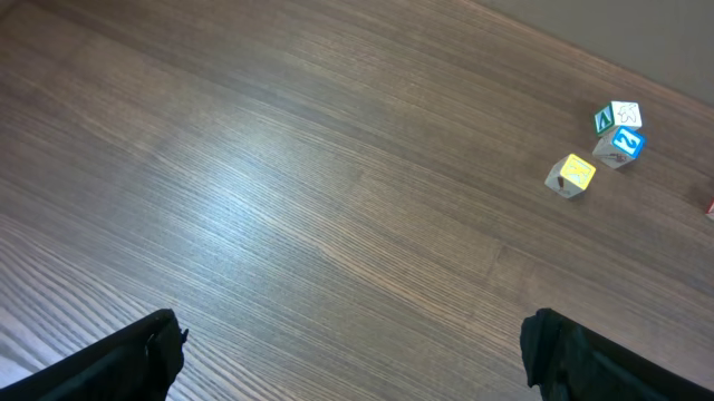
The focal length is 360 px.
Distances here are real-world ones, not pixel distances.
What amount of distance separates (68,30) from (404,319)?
1.688 ft

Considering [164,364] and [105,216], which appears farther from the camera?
[105,216]

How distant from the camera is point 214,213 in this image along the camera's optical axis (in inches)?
14.64

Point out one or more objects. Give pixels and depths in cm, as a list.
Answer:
- table [280,201]: 37.9 cm

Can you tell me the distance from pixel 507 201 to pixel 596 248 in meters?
0.104

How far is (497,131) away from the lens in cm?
41.6

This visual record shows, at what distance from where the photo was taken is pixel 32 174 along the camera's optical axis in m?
0.376

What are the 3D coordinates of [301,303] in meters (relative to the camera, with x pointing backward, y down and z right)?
(-0.349, 0.099, -0.054)

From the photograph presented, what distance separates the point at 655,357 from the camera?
1.144ft

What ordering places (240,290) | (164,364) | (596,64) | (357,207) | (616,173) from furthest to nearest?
(596,64), (616,173), (357,207), (240,290), (164,364)

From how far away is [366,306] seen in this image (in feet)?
1.152

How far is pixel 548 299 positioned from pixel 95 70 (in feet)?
1.835

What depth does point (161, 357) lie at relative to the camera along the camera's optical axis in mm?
86

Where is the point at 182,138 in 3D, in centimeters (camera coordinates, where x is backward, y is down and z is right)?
(-39.6, -6.9, -19.2)

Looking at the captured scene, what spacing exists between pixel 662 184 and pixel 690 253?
0.079m

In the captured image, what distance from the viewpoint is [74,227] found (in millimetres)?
361

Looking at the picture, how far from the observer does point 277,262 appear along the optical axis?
360 millimetres

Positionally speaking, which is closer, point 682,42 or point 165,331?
point 165,331
